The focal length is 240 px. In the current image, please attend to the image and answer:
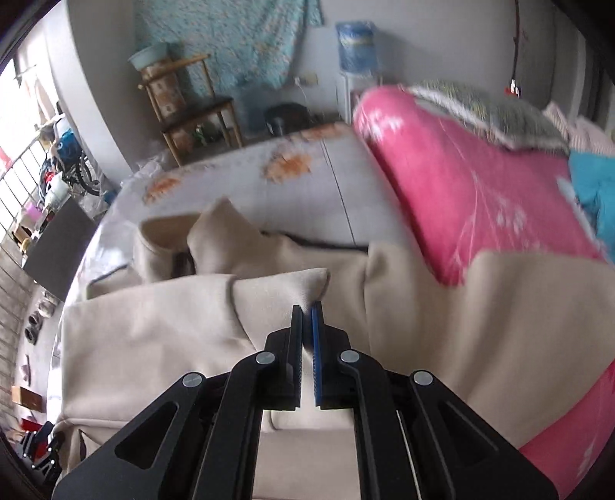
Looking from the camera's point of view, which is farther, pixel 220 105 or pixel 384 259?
pixel 220 105

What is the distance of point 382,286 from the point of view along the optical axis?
0.630ft

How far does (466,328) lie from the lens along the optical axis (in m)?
0.150

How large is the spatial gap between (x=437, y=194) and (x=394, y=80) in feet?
5.467

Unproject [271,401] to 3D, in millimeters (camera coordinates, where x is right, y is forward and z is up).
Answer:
(-10, 64, -47)

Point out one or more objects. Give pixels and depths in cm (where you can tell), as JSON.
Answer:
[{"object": "grey patterned pillow", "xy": [499, 111]}, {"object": "pink quilt", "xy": [480, 184], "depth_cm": 24.0}, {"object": "cream hoodie", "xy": [161, 335]}]

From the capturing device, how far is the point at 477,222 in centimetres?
21.2

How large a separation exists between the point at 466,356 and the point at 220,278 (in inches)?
7.67

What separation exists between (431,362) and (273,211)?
259mm

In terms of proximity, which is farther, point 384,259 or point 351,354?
point 384,259

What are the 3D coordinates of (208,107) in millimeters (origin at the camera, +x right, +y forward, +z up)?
(-486, 958, 740)

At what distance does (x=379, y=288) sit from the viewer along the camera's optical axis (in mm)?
190

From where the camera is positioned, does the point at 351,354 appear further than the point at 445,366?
No

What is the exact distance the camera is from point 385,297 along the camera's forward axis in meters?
0.183

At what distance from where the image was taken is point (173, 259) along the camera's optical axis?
24.8 centimetres

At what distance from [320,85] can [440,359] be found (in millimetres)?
1797

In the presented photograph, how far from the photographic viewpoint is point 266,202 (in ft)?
1.080

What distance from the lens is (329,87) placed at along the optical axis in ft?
4.586
